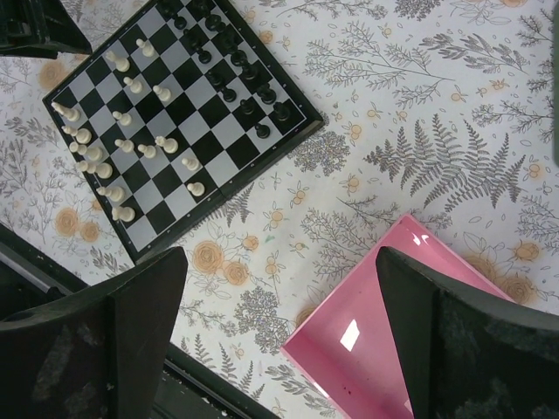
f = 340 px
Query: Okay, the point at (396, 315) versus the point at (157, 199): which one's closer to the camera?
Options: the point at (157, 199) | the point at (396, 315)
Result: the point at (396, 315)
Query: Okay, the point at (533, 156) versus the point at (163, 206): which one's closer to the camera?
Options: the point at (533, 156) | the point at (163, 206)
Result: the point at (533, 156)
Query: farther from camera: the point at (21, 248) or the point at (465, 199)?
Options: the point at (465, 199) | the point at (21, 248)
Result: the point at (21, 248)
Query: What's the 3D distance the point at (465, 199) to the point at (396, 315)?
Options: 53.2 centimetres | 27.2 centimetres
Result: 27.2 centimetres
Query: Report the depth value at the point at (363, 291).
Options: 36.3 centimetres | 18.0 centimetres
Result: 36.3 centimetres
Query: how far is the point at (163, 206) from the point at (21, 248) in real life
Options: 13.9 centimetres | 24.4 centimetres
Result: 24.4 centimetres
